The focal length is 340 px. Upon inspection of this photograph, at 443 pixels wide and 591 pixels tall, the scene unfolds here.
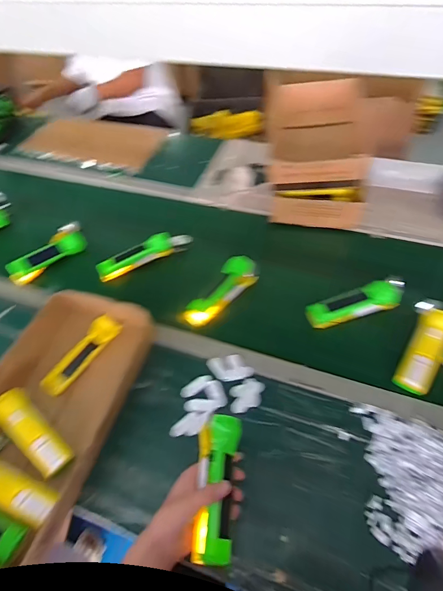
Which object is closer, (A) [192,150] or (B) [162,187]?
(B) [162,187]

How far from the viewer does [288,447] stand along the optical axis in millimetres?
562

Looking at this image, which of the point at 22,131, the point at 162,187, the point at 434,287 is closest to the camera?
the point at 162,187

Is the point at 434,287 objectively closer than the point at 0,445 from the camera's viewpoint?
No

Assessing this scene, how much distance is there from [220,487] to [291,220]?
0.660 m

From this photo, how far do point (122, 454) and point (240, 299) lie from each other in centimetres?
36.5

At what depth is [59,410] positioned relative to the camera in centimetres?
60.4

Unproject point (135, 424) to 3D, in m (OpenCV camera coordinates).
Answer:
(-0.147, 0.222, 0.588)

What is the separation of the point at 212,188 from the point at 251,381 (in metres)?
0.583

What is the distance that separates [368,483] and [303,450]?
10.1 centimetres

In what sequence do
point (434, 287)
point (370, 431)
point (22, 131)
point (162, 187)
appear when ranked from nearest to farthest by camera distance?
1. point (370, 431)
2. point (162, 187)
3. point (434, 287)
4. point (22, 131)

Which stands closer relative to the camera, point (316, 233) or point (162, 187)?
point (316, 233)

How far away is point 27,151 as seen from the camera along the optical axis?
1.168 metres

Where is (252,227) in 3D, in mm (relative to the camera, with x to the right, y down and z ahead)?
(85, -183, 926)

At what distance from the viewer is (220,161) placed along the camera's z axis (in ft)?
3.570

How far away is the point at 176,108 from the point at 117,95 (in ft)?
0.916

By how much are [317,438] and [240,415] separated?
0.130 meters

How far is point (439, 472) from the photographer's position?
508 millimetres

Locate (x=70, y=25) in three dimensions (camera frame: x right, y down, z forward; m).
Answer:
(-0.698, -1.251, 1.588)

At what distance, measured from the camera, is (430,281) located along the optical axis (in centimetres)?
108.1

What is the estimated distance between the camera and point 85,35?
1660 millimetres

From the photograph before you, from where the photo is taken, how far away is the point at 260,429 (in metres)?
0.581

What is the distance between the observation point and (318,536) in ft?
1.629
